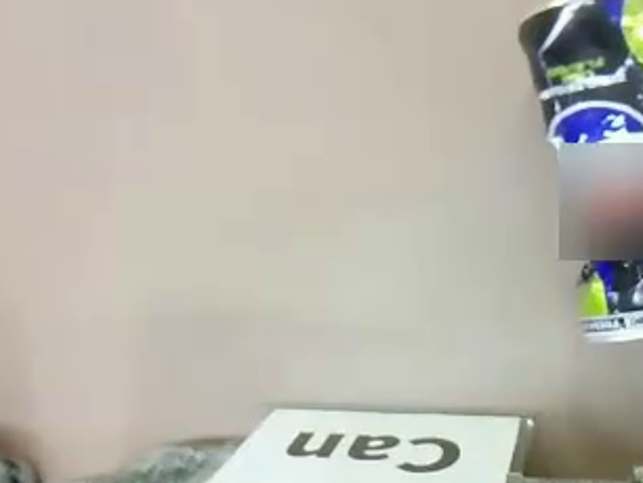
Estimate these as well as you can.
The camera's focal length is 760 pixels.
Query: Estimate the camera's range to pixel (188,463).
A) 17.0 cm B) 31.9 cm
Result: B
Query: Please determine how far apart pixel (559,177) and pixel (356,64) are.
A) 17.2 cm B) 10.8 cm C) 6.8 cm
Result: B
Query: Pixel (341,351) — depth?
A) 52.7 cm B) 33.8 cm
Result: B
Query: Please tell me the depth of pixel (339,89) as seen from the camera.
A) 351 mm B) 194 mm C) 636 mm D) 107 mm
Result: A
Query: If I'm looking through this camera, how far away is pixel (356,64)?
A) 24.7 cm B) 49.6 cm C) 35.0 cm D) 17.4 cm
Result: C
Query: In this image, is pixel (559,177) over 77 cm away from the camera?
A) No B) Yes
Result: A
